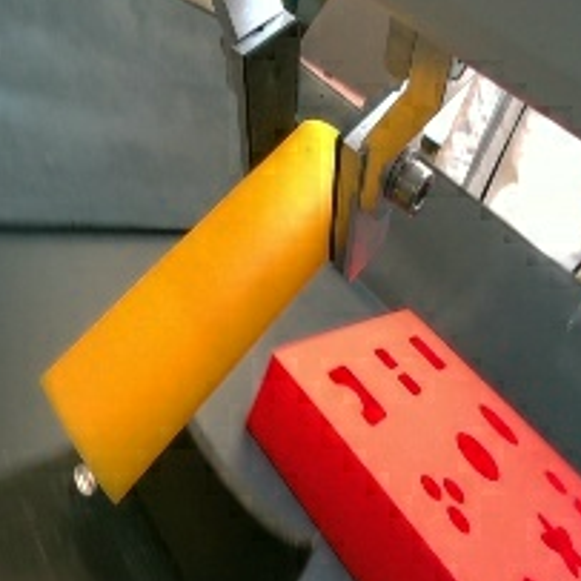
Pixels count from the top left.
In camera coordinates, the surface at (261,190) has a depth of 12.8 cm.
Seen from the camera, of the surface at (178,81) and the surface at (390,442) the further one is the surface at (178,81).
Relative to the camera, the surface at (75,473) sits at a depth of 21.5 cm.
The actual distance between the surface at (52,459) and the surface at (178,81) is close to 35.1 cm.
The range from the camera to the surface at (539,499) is 32.9 cm.
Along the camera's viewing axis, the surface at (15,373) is 25.2 cm out.
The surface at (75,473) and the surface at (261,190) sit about 15.7 cm from each other.
